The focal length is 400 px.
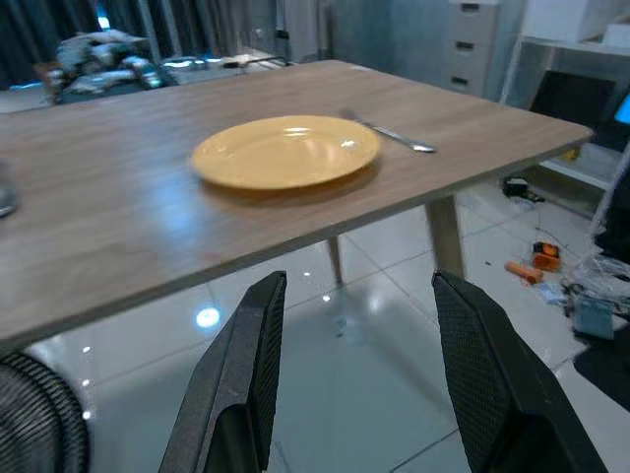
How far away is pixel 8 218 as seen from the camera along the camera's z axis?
0.362 m

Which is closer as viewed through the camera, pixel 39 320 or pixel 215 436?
pixel 215 436

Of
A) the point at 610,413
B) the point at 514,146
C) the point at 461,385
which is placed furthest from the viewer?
the point at 610,413

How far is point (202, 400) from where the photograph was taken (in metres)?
0.066

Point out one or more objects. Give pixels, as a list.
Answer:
- plate [285, 151]

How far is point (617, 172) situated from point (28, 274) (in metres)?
1.650

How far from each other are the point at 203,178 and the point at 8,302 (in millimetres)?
192

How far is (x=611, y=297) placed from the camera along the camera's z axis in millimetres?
1173

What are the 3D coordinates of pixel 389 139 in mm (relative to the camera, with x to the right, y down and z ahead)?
(84, -110, 456)

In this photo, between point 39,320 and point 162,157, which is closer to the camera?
point 39,320

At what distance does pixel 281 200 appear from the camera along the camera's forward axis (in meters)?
0.357

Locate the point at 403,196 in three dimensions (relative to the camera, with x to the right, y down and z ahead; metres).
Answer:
(0.076, -0.033, 0.348)

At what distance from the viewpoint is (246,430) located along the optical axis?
0.216 ft

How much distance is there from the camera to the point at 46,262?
11.87 inches

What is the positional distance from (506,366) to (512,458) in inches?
0.63

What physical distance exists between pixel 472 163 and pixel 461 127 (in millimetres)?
98

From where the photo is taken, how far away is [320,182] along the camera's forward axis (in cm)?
36.3

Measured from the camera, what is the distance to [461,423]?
84 mm
